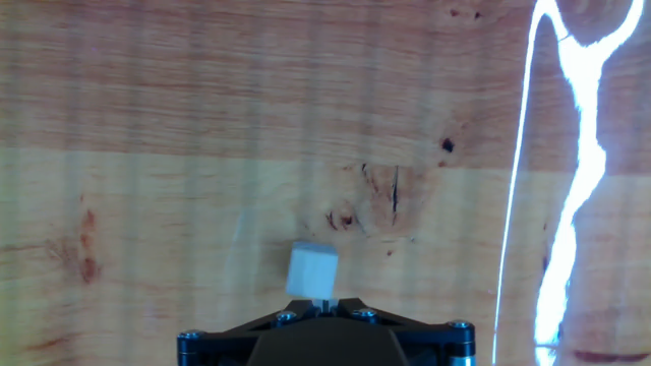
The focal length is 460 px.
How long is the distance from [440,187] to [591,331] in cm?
16.5

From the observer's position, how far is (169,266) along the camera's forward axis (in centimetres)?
32.6

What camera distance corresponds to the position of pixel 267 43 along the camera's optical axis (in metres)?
0.316

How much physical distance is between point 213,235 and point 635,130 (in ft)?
1.045

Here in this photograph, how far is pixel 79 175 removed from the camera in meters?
0.316

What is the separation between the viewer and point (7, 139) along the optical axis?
310 millimetres

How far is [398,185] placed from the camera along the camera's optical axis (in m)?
0.332

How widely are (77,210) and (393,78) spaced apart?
0.237 meters

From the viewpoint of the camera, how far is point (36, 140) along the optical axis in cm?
31.1

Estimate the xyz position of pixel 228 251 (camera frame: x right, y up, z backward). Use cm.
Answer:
(-7.2, -4.4, -32.8)

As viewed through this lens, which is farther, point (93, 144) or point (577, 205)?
point (577, 205)

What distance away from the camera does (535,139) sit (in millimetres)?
336

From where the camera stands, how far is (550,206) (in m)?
0.342

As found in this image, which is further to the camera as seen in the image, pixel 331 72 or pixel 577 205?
pixel 577 205

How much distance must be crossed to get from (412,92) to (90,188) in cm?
23.4

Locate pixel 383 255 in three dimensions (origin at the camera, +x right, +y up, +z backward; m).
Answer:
(0.040, -0.049, -0.337)

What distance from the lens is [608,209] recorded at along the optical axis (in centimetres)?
34.5

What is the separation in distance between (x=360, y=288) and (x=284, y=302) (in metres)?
0.057

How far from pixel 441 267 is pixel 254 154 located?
0.526ft

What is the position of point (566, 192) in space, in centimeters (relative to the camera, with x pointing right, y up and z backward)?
(17.5, -0.2, -34.1)
